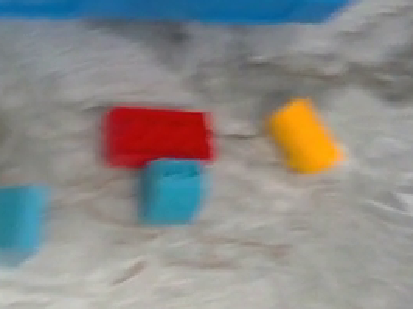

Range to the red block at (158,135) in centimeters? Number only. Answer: 36
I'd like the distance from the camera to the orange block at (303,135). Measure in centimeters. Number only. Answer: 40
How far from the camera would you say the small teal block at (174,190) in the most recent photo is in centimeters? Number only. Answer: 34
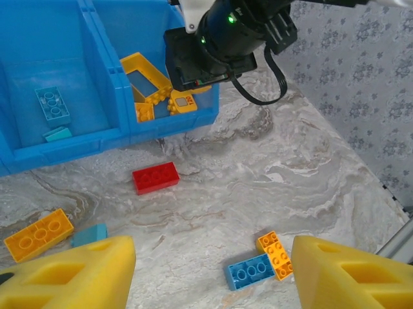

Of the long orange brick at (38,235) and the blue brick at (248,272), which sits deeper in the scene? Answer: blue brick
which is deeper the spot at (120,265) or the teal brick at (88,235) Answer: teal brick at (88,235)
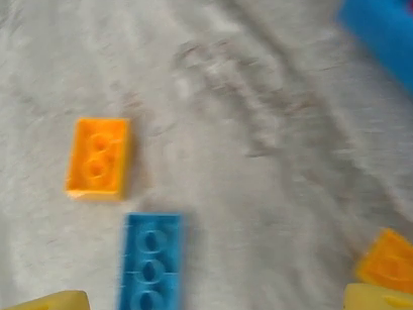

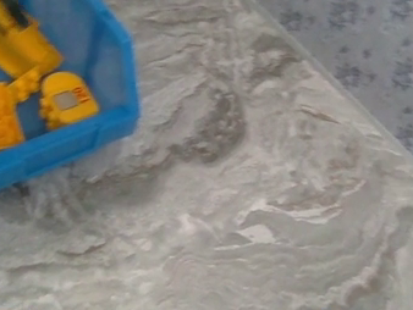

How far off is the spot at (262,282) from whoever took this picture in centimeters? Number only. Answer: 43
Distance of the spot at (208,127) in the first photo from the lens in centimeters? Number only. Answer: 38
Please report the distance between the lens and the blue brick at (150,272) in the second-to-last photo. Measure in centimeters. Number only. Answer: 21
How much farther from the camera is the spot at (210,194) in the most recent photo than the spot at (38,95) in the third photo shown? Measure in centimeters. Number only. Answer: 18
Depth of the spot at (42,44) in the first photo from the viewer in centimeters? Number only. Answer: 36
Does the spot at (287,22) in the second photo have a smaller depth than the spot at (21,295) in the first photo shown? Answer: yes
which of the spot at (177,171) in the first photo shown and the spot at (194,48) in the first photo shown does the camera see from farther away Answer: spot at (194,48) in the first photo shown
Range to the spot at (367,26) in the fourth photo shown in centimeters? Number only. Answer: 63
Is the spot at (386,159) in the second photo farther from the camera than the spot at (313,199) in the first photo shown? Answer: yes
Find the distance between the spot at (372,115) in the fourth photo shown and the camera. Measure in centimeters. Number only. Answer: 68
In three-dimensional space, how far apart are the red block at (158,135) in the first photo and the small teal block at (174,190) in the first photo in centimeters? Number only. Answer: 4
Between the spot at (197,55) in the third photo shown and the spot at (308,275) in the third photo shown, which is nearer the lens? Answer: spot at (308,275) in the third photo shown
